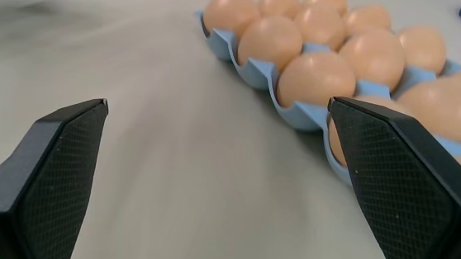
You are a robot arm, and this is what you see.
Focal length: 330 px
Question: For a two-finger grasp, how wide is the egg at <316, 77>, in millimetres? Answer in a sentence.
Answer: The width of the egg at <316, 77> is 44 millimetres.

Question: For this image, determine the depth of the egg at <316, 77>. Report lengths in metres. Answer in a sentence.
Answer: Along the camera's viewing axis, the egg at <316, 77> is 0.187 metres out.

